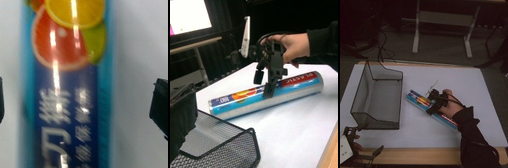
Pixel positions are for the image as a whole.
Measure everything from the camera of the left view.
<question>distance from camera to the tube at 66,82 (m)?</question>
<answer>0.086 m or so.</answer>
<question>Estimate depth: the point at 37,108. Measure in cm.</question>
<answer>About 8.4 cm.</answer>
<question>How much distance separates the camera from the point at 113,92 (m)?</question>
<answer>The point at 113,92 sits about 0.153 m away.</answer>
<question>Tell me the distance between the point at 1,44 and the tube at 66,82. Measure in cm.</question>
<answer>About 8.1 cm, straight-line.</answer>
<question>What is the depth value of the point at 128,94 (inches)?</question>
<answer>The camera is 6.1 in from the point at 128,94.</answer>
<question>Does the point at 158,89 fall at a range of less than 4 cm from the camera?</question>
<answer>No</answer>
